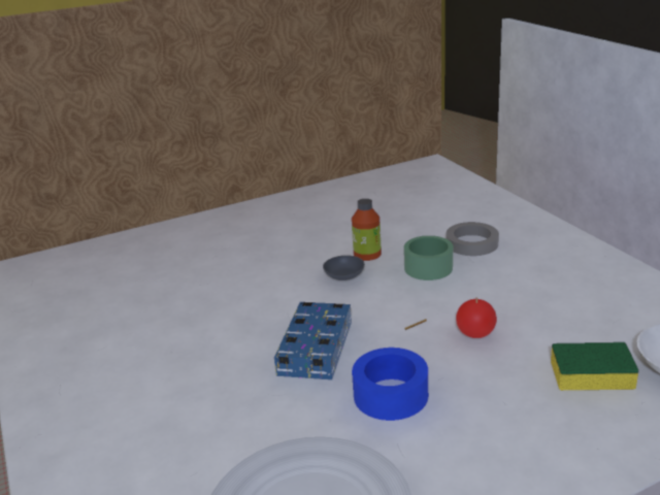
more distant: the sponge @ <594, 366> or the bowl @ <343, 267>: The bowl
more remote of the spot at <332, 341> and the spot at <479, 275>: The spot at <479, 275>
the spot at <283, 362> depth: 1.154 meters
